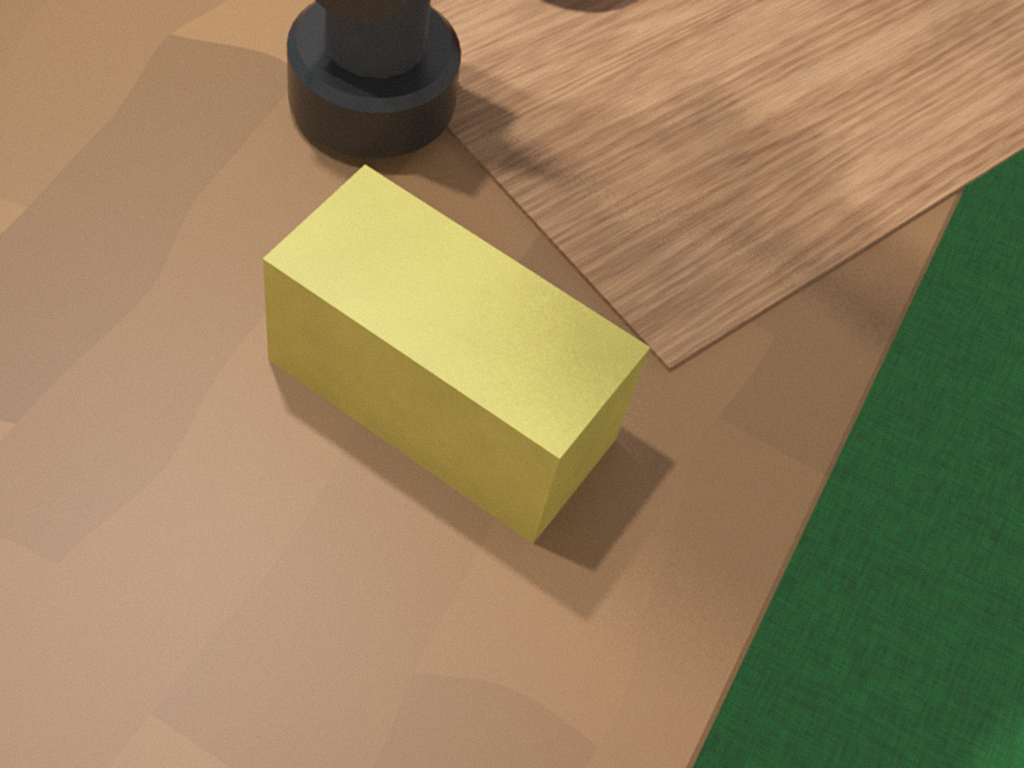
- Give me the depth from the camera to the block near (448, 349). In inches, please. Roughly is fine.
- Approx. 18 inches
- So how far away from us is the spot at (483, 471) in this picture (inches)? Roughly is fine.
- Approx. 19 inches
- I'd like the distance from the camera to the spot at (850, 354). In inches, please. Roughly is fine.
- Approx. 22 inches
